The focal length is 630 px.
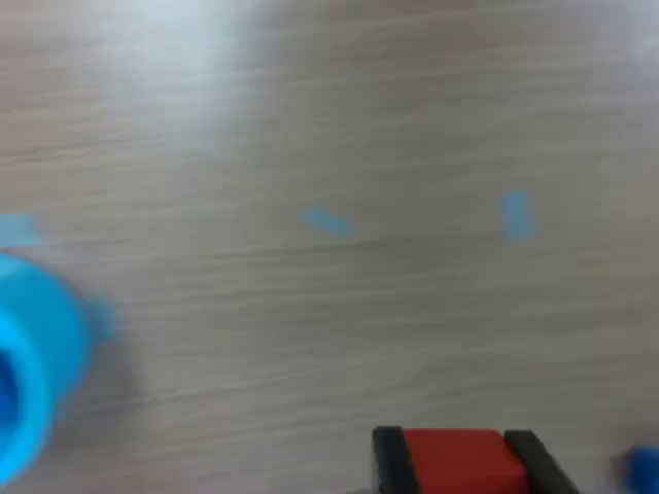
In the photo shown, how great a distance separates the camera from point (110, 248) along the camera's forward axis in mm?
314

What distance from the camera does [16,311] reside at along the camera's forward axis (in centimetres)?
26.0

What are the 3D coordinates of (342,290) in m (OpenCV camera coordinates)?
(0.007, 0.021, 0.317)

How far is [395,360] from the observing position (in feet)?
1.062

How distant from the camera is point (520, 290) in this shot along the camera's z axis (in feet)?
1.034

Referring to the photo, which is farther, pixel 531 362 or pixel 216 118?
pixel 531 362

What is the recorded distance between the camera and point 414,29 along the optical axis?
0.291 meters

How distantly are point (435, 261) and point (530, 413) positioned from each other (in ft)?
0.313

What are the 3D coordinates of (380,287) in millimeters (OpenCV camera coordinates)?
(26, 19, 316)

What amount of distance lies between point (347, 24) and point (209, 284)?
142 mm

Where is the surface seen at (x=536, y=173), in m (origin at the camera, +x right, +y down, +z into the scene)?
(0.100, -0.036, 0.303)

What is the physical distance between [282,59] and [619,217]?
0.585ft

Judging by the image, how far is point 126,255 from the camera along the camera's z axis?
12.39 inches

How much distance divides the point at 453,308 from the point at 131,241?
16.4 cm

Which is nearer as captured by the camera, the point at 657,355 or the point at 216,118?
the point at 216,118

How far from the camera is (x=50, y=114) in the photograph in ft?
0.988

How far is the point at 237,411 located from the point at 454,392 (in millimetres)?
114

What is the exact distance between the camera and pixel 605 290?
12.39 inches

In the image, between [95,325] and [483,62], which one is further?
[95,325]

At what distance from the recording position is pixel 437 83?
0.970 ft

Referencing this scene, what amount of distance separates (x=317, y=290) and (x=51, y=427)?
0.159 meters
